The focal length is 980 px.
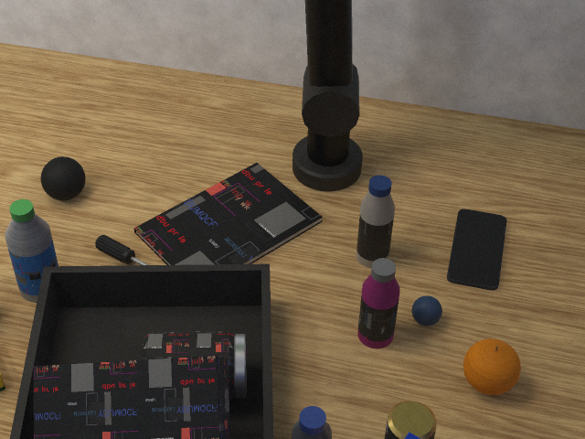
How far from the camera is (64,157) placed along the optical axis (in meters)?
1.465

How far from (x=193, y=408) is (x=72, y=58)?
0.896m

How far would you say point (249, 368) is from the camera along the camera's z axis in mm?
1270

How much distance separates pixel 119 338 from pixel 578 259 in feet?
2.167

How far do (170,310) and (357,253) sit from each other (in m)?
0.279

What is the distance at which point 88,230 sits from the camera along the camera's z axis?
1.447m

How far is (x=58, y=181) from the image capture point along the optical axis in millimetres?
1443

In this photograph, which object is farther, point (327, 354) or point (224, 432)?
point (327, 354)

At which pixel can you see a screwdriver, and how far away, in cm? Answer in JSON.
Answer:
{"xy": [116, 250], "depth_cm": 139.0}

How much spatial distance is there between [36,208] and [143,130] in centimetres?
23.6

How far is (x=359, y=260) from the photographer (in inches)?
55.34

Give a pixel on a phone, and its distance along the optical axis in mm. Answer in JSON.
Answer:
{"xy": [477, 250], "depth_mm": 1420}

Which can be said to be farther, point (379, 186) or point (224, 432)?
point (379, 186)

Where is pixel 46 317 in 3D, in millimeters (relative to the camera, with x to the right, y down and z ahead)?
(-317, 126, 1251)

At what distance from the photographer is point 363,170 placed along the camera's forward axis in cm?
155.0

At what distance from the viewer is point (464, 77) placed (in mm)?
1611

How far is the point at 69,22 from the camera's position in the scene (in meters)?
1.715

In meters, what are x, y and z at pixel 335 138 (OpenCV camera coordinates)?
(0.065, -0.121, 1.466)

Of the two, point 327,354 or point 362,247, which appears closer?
point 327,354
